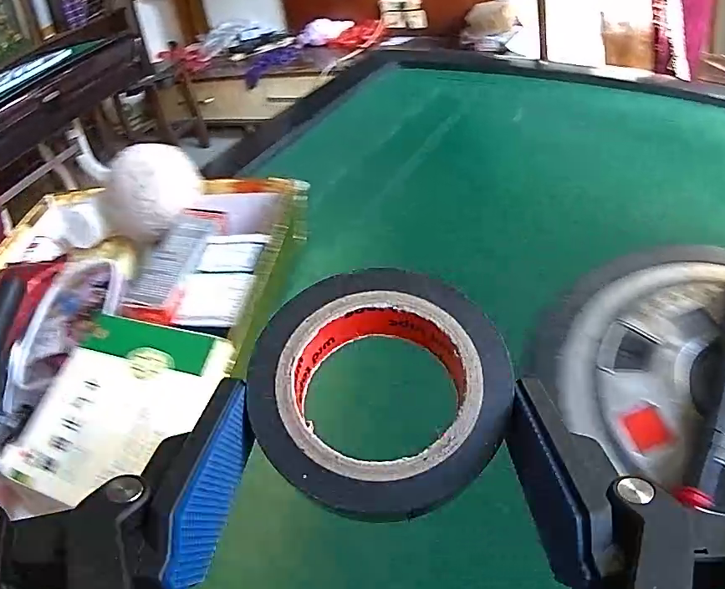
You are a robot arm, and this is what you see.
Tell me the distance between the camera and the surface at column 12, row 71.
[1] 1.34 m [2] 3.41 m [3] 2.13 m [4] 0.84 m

[1] 1.34 m

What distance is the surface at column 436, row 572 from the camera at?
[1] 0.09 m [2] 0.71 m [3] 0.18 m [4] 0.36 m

[3] 0.18 m

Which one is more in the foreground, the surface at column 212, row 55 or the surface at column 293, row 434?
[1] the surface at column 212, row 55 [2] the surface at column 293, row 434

[2] the surface at column 293, row 434

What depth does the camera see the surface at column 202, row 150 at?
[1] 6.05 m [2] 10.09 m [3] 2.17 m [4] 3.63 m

[3] 2.17 m

